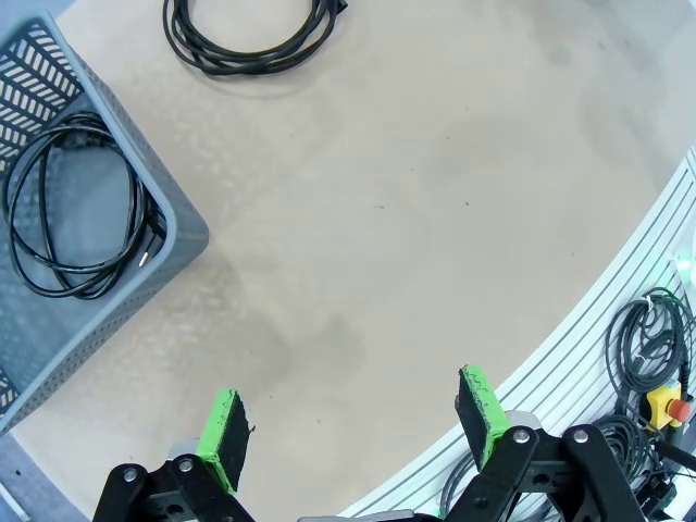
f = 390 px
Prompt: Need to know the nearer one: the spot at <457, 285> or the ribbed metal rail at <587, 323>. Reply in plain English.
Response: Looking at the spot at <457, 285> and the ribbed metal rail at <587, 323>, the camera sits closer to the spot at <457, 285>.

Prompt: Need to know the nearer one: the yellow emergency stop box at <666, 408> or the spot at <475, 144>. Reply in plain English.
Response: Looking at the yellow emergency stop box at <666, 408> and the spot at <475, 144>, the camera sits closer to the spot at <475, 144>.

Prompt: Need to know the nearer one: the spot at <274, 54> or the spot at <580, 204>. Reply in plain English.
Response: Looking at the spot at <274, 54> and the spot at <580, 204>, the camera sits closer to the spot at <274, 54>.

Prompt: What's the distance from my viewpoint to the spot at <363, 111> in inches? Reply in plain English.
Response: The spot at <363, 111> sits 12.8 inches from the camera.

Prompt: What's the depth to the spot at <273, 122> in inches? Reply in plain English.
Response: From the look of it, the spot at <273, 122> is 12.5 inches from the camera.

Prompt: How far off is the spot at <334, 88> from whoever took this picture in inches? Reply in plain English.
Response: Measured from the camera, the spot at <334, 88> is 12.7 inches away.

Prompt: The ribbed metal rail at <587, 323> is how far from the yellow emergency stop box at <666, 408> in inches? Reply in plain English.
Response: The 3D distance between the yellow emergency stop box at <666, 408> and the ribbed metal rail at <587, 323> comes to 10.2 inches.

